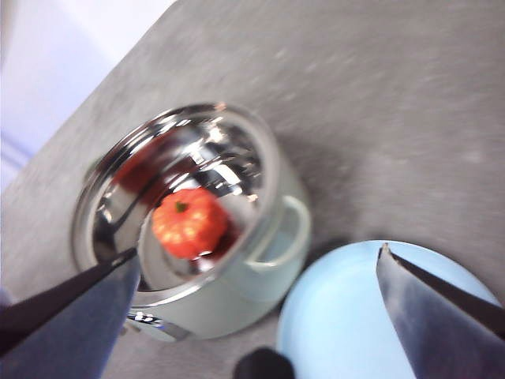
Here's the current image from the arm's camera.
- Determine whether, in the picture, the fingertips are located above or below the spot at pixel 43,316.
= above
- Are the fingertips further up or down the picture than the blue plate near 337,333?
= up
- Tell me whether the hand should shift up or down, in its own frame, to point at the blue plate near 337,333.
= down
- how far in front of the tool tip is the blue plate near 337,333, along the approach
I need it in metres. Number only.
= 0.162
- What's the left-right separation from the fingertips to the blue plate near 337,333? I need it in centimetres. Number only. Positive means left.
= -7.8
